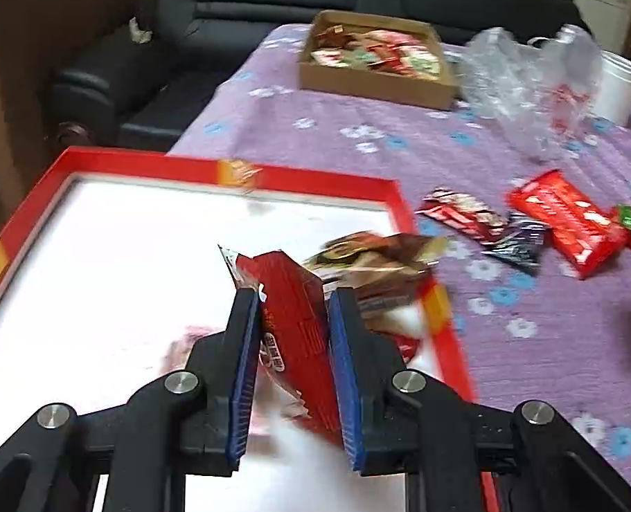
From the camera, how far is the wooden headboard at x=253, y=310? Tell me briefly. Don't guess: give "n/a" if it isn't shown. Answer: n/a
Does the point at x=134, y=231 appear deeper in the image than the black sofa at x=285, y=12? Don't guess: give "n/a" if it isn't shown. Answer: no
I'm trying to figure out if the point at x=89, y=141 or the red-rimmed tray at x=147, y=179 is closer to the camera. Which? Tell me briefly. Don't guess: give "n/a" if it isn't shown. Answer: The red-rimmed tray at x=147, y=179.
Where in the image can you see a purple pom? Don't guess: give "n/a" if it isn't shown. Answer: n/a
Point to a red snack packet. Don't guess: give "n/a" if it isn't shown. Answer: x=293, y=324
